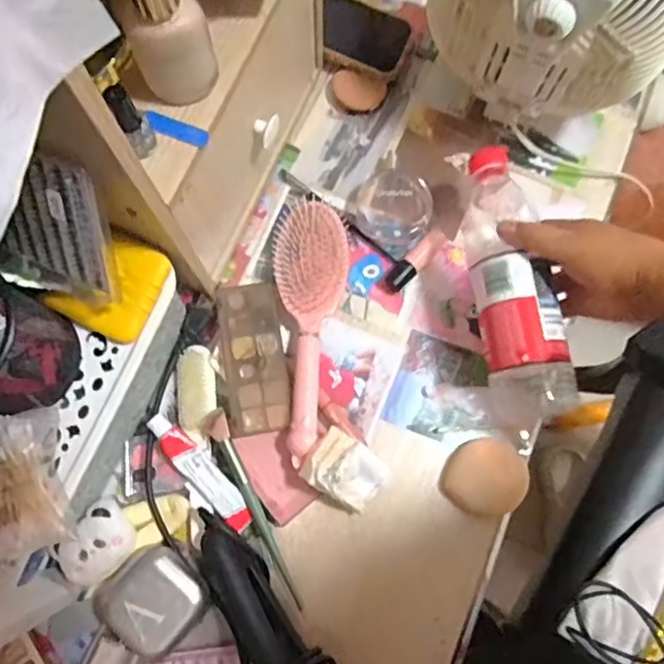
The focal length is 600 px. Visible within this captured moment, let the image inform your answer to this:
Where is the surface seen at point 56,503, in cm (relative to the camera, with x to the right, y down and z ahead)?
(-18.5, 11.5, 40.3)

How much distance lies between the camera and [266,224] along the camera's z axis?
1.811 feet

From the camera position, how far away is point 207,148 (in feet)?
1.30

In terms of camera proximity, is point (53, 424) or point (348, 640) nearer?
point (53, 424)

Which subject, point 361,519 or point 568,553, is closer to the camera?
point 361,519

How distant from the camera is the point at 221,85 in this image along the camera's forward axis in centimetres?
39.6

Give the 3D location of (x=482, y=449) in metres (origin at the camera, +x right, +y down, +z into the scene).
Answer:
(0.127, 0.099, 0.503)

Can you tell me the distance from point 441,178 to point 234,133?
0.679 feet

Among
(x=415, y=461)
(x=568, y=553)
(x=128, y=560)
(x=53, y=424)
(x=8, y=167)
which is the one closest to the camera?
(x=8, y=167)

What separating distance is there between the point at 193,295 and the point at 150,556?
0.22m

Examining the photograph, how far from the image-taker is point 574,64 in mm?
453

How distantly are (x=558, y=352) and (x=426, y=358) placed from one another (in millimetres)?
122

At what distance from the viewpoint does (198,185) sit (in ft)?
1.38

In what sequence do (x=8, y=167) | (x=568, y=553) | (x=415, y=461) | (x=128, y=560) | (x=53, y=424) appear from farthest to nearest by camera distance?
(x=568, y=553) → (x=415, y=461) → (x=128, y=560) → (x=53, y=424) → (x=8, y=167)

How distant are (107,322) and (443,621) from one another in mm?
354

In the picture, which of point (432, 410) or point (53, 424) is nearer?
point (53, 424)

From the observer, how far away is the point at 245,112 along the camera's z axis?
459 millimetres

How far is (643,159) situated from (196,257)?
0.61m

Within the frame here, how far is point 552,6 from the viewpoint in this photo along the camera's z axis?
0.40 metres

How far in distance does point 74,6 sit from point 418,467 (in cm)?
41.9

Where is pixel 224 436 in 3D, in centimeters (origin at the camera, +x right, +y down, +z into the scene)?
(-8.9, 8.6, 49.6)

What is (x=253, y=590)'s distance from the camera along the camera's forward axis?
46.1 cm

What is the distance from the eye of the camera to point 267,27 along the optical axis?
1.360 feet
